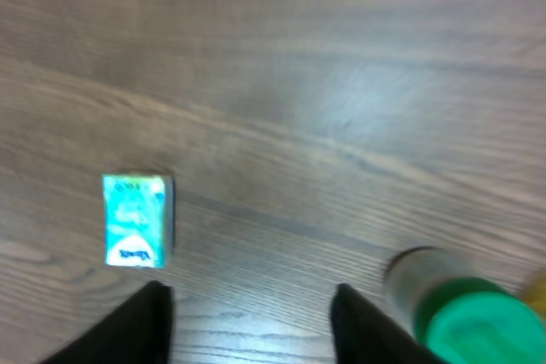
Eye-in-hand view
I want a half-size crop that excludes the teal packet near <139, 195>. Which half do I discard, right or left? Answer: Left.
Suppose the teal packet near <139, 195> and a cup placed at the exact middle of the image trade positions. Which way does the teal packet near <139, 195> travel, left or right? Answer: Right.
To move the green-capped container near <462, 316> off the picture by the shortest route, should it be slid right or left? Answer: Right.
